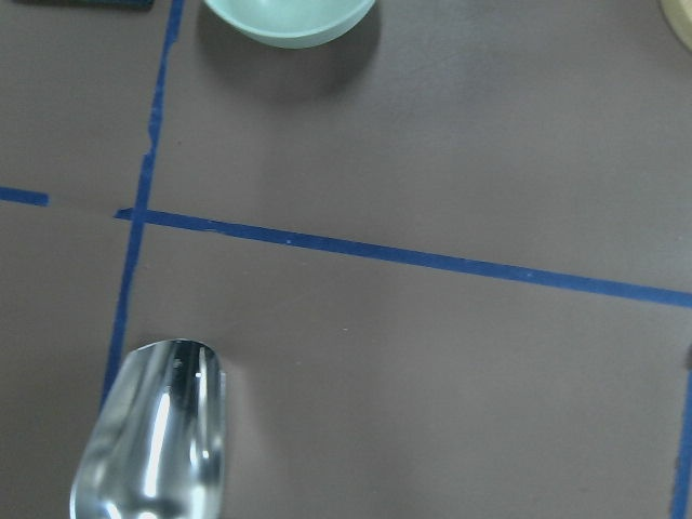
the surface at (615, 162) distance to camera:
34.7 centimetres
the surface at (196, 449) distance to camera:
34.4 centimetres
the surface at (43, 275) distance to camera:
37.4 centimetres
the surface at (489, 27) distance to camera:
35.8 centimetres
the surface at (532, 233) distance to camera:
34.9 centimetres
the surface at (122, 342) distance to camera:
36.7 centimetres
